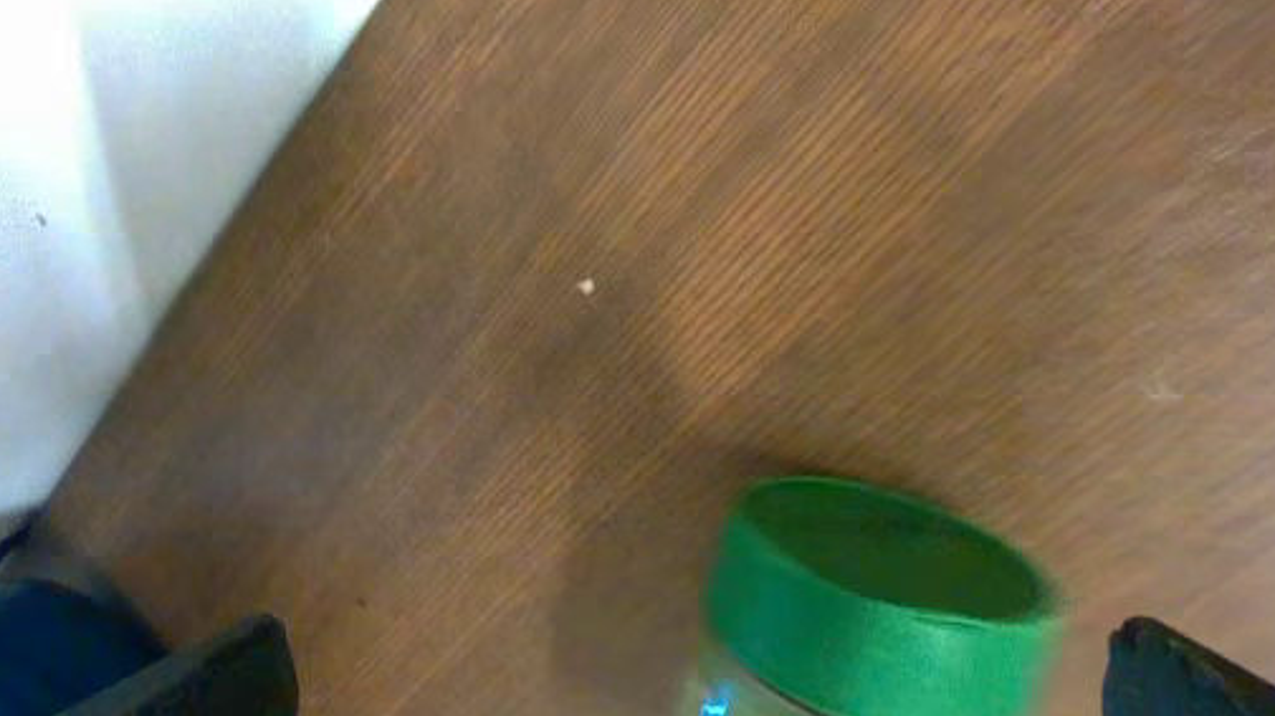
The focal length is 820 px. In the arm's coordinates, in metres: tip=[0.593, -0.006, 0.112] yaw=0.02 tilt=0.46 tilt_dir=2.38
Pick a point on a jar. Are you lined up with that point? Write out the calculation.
Jar: at (884, 605)
Spot straight below the gripper: (847, 457)
Offset right in the picture ≈ 0.015 m
Offset up in the picture ≈ -0.017 m
Picture right, in the arm's axes = (cos(yaw), sin(yaw)) = (cos(0.02), sin(0.02)) = (1.000, 0.020)
Picture up, in the arm's axes = (-sin(yaw), cos(yaw)) = (-0.020, 1.000)
Move = offset right * picture right + offset up * picture up = 0.015 * (1.000, 0.020) + (-0.017) * (-0.020, 1.000) = (0.015, -0.017) m
Goal = tip + move = (0.593, -0.006) + (0.015, -0.017) = (0.608, -0.023) m
Length of the move = sqrt(0.015^2 + (-0.017)^2) = 0.023 m
Lined up (within 0.02 m)? 0.023 >= 0.02, so no
